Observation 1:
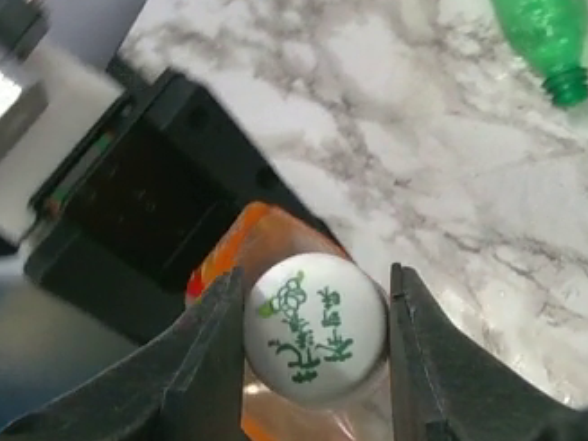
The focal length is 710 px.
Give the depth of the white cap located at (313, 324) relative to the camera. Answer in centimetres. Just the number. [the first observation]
13.4
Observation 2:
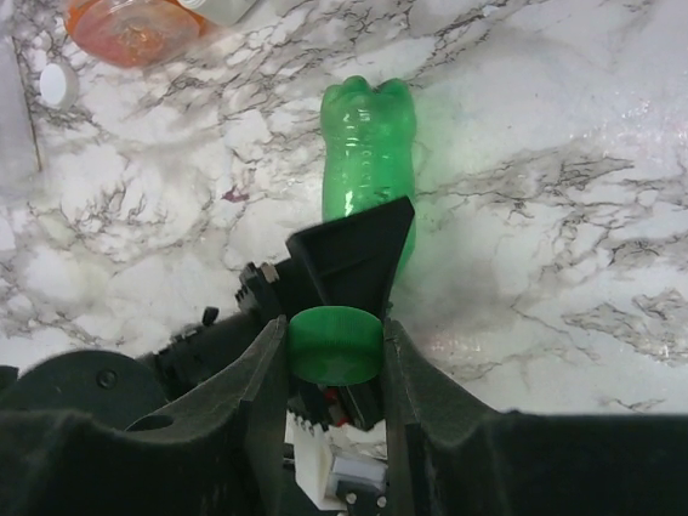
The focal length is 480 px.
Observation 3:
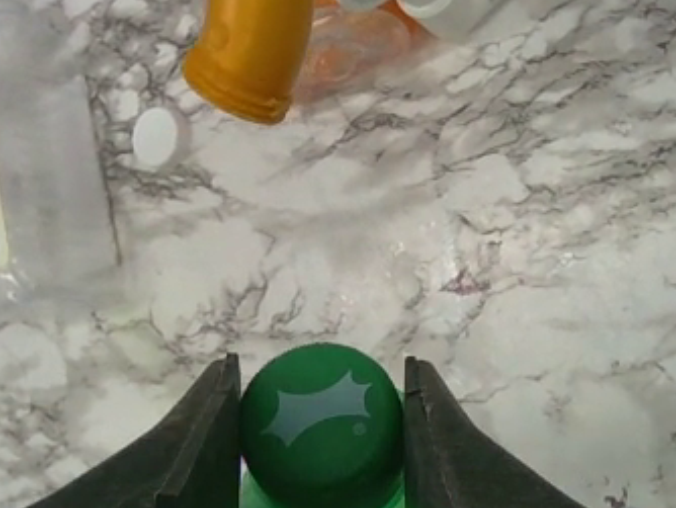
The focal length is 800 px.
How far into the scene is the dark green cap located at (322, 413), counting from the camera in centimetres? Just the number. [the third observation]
13.4
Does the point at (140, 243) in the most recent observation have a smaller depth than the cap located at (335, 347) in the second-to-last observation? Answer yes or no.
no
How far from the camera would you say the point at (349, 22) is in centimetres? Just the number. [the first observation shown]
59.9
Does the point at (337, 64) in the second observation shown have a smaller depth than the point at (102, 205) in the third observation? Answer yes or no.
yes
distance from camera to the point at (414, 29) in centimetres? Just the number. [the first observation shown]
56.2
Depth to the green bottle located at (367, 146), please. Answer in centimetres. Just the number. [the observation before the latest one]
29.2
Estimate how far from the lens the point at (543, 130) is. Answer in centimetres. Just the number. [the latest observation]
40.5
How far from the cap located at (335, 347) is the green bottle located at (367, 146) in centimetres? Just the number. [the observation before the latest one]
18.4
